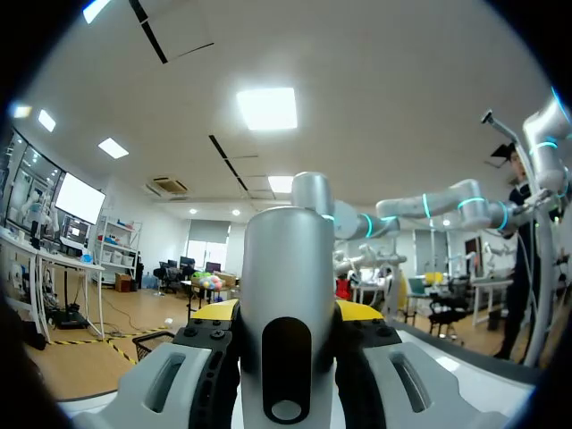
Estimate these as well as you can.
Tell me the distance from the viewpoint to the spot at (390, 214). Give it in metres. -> 0.705
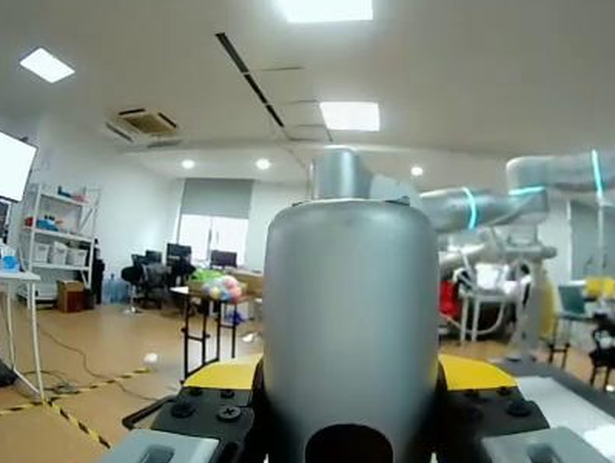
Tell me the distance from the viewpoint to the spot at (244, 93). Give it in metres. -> 3.087
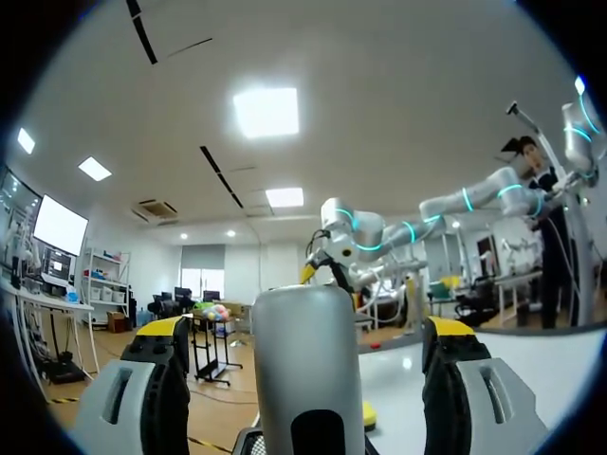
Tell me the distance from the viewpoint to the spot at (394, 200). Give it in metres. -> 3.696
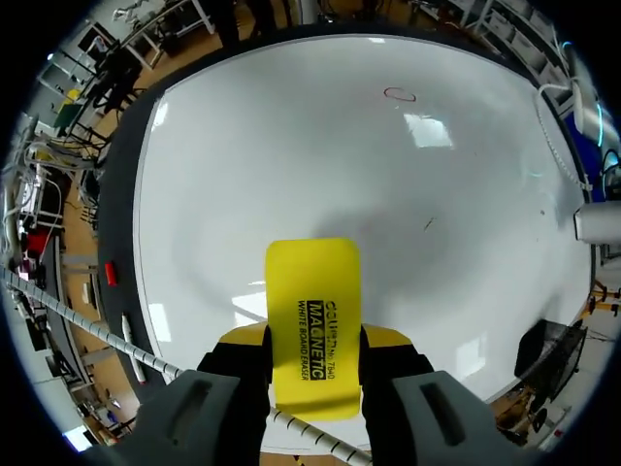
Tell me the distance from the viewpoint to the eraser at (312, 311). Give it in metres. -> 0.092
